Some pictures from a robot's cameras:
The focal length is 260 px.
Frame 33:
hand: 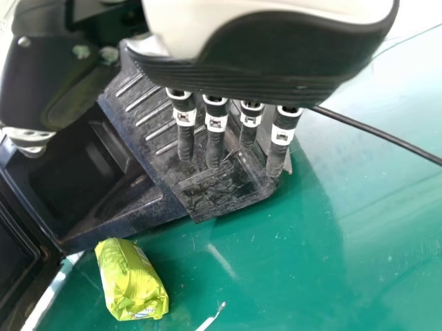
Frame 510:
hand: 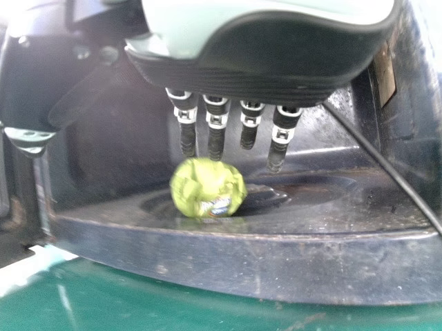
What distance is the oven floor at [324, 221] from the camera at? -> 12.9 centimetres.
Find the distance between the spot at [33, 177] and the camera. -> 20.3 centimetres.
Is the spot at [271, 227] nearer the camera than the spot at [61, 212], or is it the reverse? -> The spot at [271, 227].
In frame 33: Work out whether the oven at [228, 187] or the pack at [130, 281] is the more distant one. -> The oven.
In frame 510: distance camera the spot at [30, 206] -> 19.7 centimetres.
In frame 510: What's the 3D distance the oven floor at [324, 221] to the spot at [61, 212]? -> 23.1 centimetres.
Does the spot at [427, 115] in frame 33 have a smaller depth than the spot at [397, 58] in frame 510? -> No.
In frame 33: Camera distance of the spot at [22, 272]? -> 32.1 centimetres.
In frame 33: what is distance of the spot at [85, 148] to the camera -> 57.5 centimetres.
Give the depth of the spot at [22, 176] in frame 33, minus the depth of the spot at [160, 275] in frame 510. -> 23.8 centimetres.
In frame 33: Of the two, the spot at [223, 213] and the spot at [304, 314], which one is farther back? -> The spot at [223, 213].
